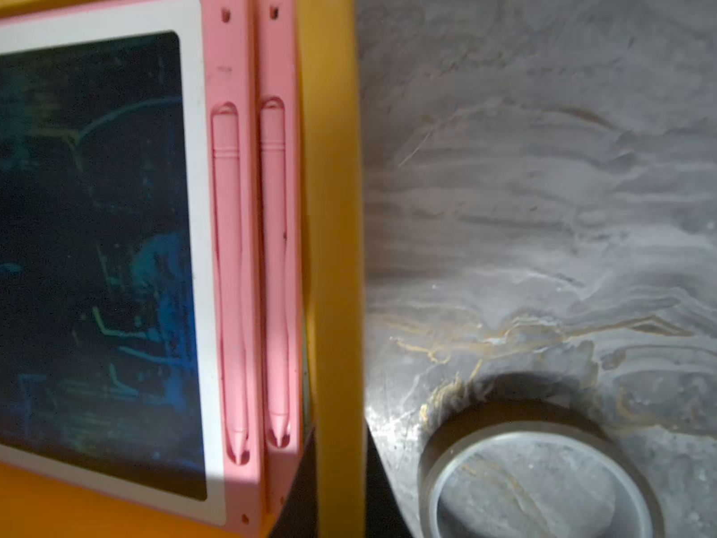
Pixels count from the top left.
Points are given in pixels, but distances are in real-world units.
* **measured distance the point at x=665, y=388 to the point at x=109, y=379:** 9.7 in
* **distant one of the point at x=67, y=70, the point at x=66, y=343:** The point at x=66, y=343
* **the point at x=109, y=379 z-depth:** 5.5 in
